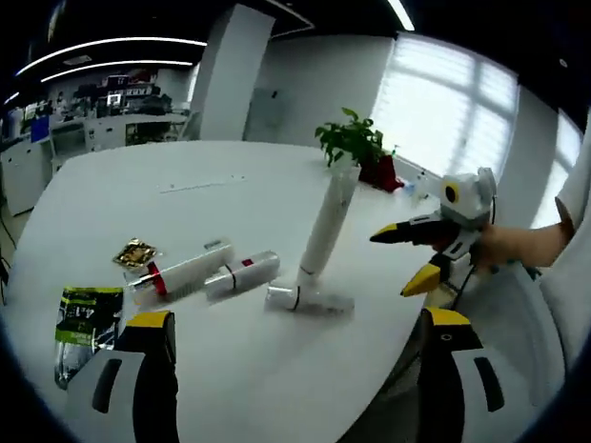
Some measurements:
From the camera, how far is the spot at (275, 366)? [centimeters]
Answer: 18.3 centimeters
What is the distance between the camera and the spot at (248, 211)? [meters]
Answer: 0.461 meters
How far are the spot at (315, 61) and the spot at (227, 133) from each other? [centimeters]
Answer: 179.5 centimeters
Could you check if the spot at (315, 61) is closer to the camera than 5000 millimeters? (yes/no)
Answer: Yes
